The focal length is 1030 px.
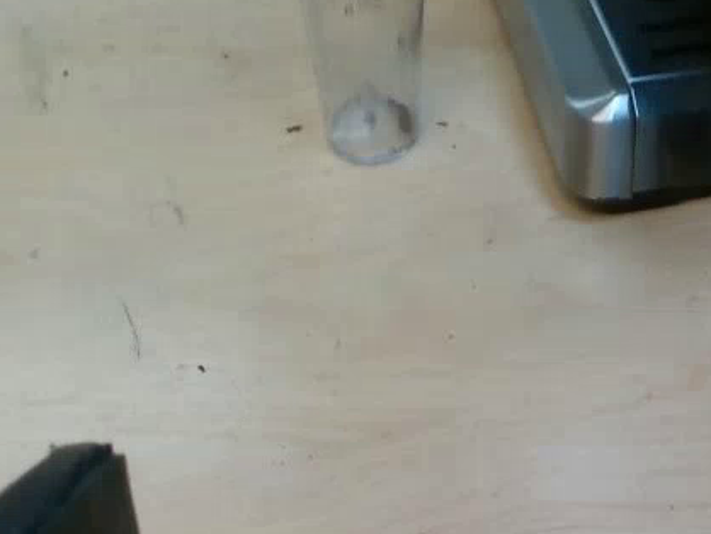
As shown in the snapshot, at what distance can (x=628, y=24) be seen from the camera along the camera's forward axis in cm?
40.1

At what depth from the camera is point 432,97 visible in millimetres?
462

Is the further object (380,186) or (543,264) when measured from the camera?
(380,186)

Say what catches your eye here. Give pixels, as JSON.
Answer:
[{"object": "clear measuring glass", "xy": [361, 17]}]

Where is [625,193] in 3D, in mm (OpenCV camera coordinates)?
(105, -29, 397)

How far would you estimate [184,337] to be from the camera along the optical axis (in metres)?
0.388

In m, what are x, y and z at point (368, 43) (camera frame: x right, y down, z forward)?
(0.005, -0.083, 0.386)

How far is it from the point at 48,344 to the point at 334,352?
0.106m

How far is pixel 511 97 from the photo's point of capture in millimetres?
459

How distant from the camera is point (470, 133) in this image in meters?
0.447

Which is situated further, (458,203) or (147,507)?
(458,203)

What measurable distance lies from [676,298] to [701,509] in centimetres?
8.7

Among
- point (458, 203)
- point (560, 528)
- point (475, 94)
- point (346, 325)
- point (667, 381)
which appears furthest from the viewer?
point (475, 94)

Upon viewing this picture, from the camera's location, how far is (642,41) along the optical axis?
0.395 metres

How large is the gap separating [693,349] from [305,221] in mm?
159

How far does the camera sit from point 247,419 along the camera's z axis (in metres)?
0.364

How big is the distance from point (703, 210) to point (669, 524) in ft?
0.461

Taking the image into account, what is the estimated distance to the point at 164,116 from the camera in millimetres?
463
